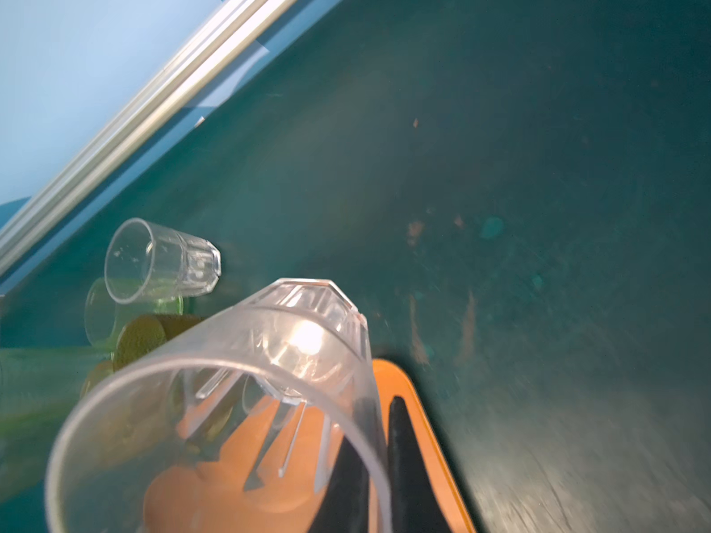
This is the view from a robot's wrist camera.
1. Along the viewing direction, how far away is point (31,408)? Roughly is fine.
0.35 m
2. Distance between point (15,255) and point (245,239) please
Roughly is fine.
0.41 m
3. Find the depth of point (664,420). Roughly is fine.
0.20 m
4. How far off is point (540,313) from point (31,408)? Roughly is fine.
0.52 m
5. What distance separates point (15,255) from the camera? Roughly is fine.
0.50 m
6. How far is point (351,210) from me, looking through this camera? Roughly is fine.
0.32 m
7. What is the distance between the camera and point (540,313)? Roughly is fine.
0.24 m
